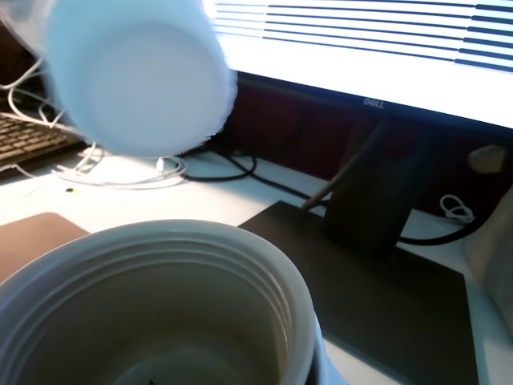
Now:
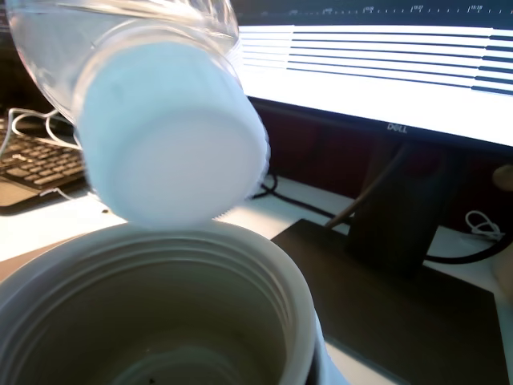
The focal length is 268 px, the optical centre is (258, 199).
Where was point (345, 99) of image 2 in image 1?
[322, 72]
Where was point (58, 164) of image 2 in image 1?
[19, 139]
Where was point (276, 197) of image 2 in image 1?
[254, 179]
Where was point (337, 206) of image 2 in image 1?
[314, 188]
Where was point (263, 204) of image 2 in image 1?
[241, 185]
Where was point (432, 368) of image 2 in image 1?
[400, 347]
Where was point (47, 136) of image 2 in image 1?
[10, 110]
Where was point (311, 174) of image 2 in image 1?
[291, 156]
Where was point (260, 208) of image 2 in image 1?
[238, 190]
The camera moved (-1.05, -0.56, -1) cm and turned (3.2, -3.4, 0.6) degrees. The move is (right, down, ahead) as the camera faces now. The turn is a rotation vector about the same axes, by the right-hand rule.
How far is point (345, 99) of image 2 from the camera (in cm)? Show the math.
Same point in image 1: (322, 72)
Lens distortion: small
With the camera's turn undone = (322, 72) rotated by (-3.2, 3.4, -0.6) degrees = (336, 87)
Shift in y = 87 - 99 = -12 px
Pixels from centre = 87 - 199 = -112 px
Depth = (focal length * move down - pixels from centre * move ahead) / shift = (268 * (-0.56) - (-112) * (-1)) / (-12) = (-150.08 - 112) / (-12) = -262.08 / (-12) = 21.8 cm
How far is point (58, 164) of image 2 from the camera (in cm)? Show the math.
Same point in image 1: (19, 139)
Lens distortion: too large to triangulate
Depth ≈ 38.1 cm
